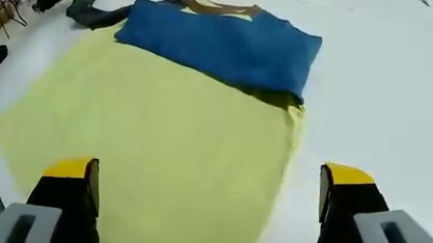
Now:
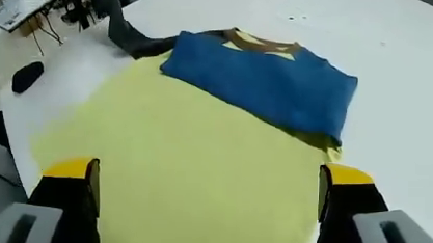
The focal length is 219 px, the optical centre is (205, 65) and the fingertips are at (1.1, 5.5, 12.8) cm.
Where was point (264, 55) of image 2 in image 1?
[220, 17]
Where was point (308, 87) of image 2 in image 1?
[268, 47]
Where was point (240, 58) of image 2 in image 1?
[196, 22]
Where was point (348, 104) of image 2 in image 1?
[311, 62]
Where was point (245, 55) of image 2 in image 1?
[201, 19]
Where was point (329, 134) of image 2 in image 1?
[290, 92]
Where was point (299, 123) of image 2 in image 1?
[257, 82]
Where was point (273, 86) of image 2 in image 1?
[230, 48]
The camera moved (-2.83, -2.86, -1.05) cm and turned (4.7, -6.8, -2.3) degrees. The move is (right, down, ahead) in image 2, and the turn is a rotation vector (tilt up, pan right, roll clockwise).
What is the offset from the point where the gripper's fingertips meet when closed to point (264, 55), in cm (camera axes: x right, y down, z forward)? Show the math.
Match in image 1: (220, 17)
Lens distortion: small
Without the rotation = (220, 17) rotated by (-4.7, 6.8, 2.3) degrees = (248, 36)
Parallax in y = 36 - 55 = -19 px
Pixels from centre = 36 - 65 = -29 px
Depth = (focal length * move down - pixels from centre * move ahead) / parallax = (219 * (-2.86) - (-29) * (-1.05)) / (-19) = (-626.34 - 30.45) / (-19) = -656.79 / (-19) = 34.6 cm
Right of the camera: about 9.5 cm
Down from the camera: about -1.5 cm
Offset = (right, down, depth) - fingertips = (9.5, -1.5, 34.6) - (1.1, 5.5, 12.8) = (8.4, -7.0, 21.8) cm
Is that point where the fingertips would close? no
